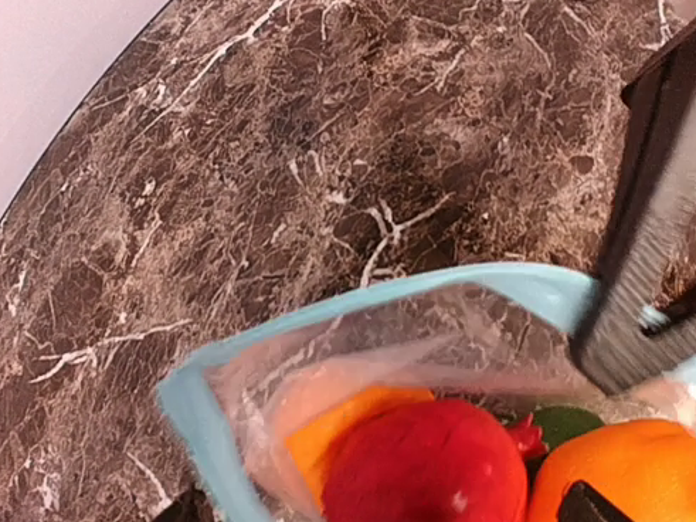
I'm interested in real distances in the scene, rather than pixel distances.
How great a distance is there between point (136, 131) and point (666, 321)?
0.43m

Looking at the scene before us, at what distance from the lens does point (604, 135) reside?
0.988 ft

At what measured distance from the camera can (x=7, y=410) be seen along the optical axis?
13.35 inches

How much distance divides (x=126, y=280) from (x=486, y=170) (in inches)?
10.89

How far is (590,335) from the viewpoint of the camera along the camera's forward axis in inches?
3.60

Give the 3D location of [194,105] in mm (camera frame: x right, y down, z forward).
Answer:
(-135, -135, 399)

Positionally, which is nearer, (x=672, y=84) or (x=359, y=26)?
(x=672, y=84)

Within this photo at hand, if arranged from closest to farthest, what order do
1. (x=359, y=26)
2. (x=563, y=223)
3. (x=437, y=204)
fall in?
(x=563, y=223) → (x=437, y=204) → (x=359, y=26)

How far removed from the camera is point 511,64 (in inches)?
13.35

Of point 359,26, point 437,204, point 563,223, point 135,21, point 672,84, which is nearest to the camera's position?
point 672,84

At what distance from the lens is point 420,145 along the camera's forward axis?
331 mm

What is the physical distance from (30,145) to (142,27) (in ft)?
0.61

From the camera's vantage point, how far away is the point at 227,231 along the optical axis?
1.125 ft

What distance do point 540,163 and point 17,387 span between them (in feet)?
1.48

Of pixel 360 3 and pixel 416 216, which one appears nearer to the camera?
pixel 416 216

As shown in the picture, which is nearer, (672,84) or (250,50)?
(672,84)

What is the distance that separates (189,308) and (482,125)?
0.24 meters

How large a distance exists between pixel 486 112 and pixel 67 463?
0.41 meters

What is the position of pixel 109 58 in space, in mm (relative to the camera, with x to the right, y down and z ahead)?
(-272, -226, 475)

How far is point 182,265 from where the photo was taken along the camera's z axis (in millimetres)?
342

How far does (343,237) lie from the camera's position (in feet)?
1.05

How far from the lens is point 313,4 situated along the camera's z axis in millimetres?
413

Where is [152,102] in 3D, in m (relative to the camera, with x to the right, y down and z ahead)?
(-0.184, -0.147, 0.415)
